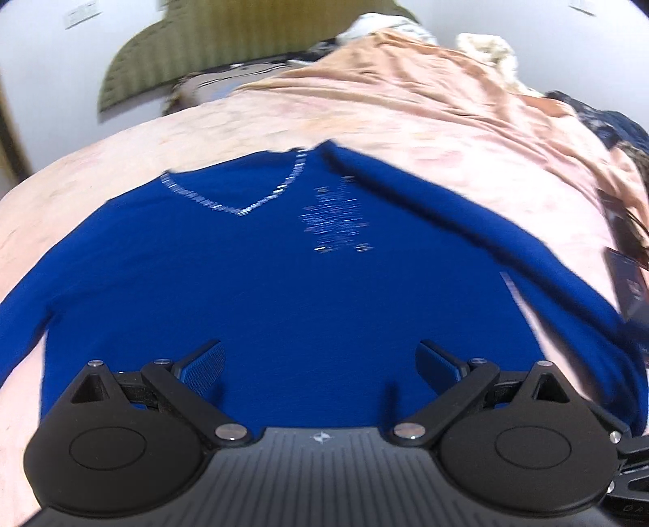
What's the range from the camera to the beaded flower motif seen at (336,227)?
Around 28.1 centimeters.

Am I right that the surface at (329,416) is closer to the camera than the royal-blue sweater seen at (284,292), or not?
yep

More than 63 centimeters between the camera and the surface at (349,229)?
nope

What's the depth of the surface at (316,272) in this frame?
24.4 centimeters or so.

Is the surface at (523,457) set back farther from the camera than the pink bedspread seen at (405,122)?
nope

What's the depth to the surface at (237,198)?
32.0 centimeters, roughly.

